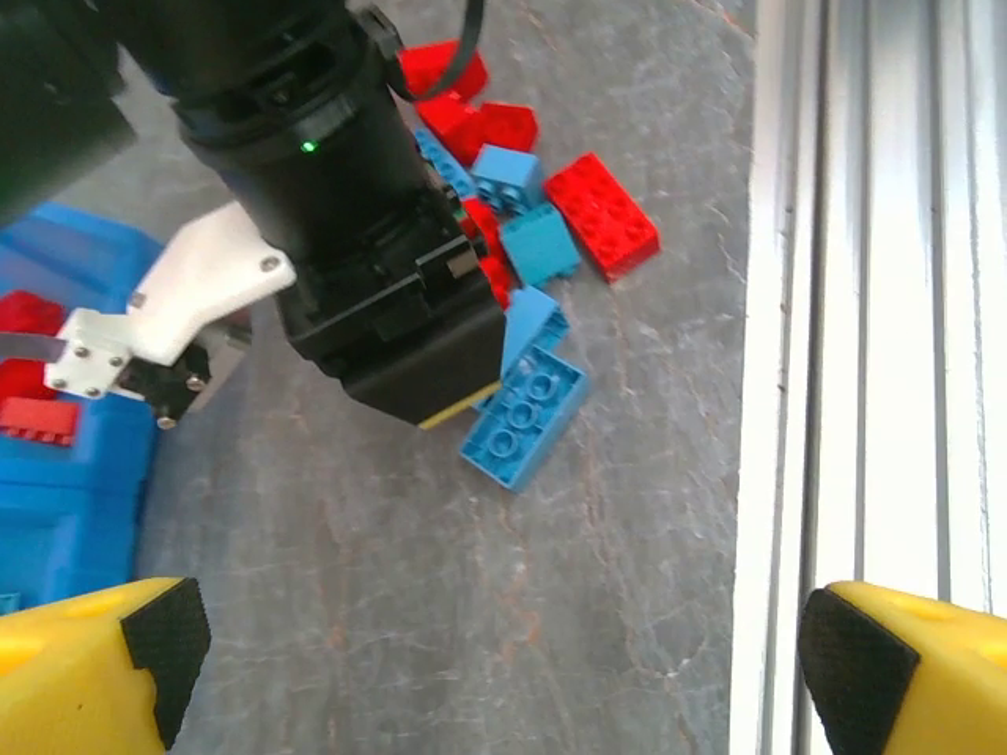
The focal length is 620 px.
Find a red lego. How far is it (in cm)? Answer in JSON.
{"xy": [40, 420], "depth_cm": 36.6}
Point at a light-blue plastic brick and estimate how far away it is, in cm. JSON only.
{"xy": [509, 176], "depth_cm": 32.1}
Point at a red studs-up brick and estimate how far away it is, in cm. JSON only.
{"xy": [609, 224], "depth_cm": 31.1}
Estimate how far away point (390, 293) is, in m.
0.176
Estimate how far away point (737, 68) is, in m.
0.335
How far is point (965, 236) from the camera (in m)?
0.276
